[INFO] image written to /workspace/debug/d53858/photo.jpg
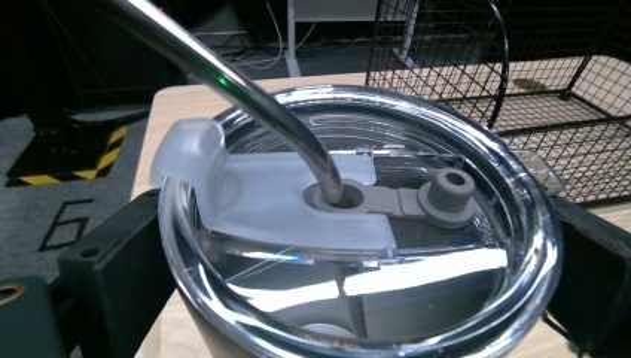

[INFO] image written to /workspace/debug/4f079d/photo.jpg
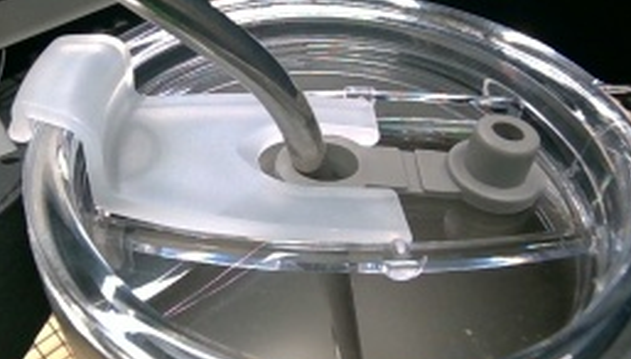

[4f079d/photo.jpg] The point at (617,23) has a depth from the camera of 3.2 feet.
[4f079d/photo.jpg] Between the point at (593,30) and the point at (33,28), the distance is 5.5 feet.
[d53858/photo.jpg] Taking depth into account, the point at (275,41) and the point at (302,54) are 0.7 feet apart.
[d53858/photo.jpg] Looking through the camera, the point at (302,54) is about 7.3 feet away.
